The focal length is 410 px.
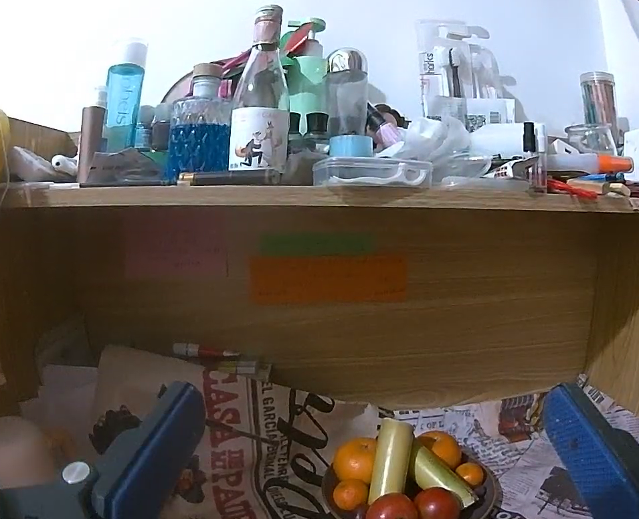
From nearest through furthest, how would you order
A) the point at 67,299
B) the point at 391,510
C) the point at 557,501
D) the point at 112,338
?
the point at 391,510
the point at 557,501
the point at 67,299
the point at 112,338

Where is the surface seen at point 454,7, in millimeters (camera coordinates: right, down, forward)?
(186, -375, 500)

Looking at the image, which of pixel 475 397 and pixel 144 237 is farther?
pixel 475 397

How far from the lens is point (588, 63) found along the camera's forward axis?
516 mm

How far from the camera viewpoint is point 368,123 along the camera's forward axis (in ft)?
1.399

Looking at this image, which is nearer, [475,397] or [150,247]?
[150,247]

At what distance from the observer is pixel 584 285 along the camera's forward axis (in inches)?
21.53

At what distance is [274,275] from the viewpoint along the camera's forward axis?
1.745ft

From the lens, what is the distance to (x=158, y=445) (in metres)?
0.080

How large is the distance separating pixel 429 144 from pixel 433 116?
0.117 metres

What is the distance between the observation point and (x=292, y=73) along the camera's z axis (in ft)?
1.423

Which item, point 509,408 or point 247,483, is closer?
point 247,483

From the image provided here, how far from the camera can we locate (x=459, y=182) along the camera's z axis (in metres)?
0.312

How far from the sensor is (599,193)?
31.1cm

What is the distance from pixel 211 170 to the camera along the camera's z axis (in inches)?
13.36

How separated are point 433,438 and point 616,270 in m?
0.365

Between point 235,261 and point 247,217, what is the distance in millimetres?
59

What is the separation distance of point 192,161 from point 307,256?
231 mm

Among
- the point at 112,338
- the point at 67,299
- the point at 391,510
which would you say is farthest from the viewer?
the point at 112,338

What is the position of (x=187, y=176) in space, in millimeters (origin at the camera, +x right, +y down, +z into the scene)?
(-105, -65, 309)

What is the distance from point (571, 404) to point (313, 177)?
261 mm

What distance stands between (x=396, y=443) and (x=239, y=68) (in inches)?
17.96

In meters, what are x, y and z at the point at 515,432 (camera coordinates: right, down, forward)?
(0.288, 0.262, 0.527)
